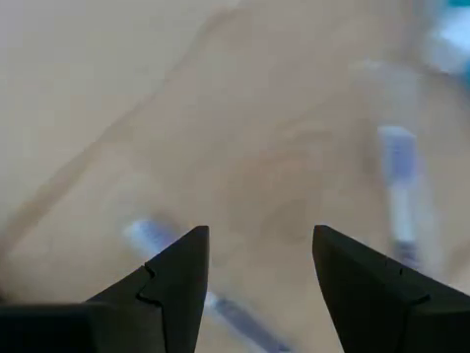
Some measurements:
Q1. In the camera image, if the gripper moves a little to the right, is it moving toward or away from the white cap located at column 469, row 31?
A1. Toward.

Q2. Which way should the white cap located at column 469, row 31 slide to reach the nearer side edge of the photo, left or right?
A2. Right.

